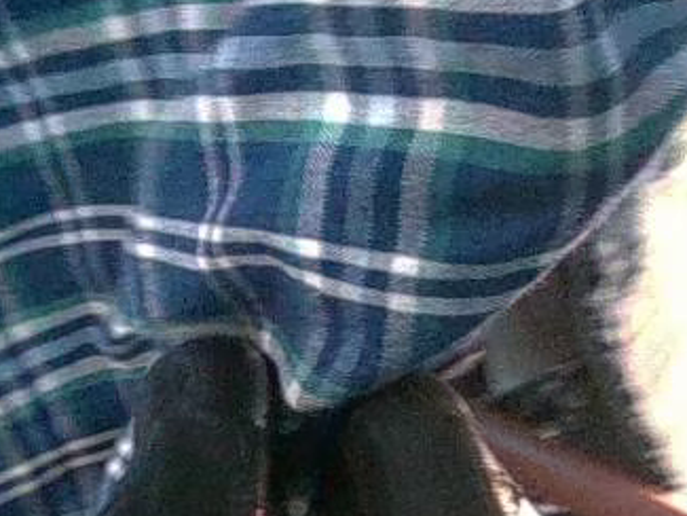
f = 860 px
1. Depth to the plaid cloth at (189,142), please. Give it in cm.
about 9.1 cm
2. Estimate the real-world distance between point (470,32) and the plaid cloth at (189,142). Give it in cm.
about 3.3 cm
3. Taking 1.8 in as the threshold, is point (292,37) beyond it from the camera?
yes
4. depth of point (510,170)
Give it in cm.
about 7.3 cm
